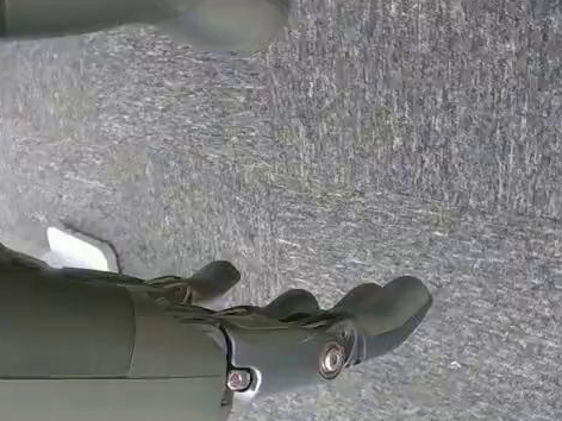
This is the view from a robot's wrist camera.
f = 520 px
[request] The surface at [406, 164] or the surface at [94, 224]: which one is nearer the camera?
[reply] the surface at [406, 164]
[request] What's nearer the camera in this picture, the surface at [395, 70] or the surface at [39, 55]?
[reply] the surface at [395, 70]
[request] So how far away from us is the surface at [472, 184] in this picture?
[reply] 26.7 inches
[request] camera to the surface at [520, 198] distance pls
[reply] 25.3 inches
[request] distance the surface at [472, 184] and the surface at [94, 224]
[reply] 38.9 inches
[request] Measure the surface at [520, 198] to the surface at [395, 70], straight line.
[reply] 9.1 inches
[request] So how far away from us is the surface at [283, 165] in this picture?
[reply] 34.3 inches
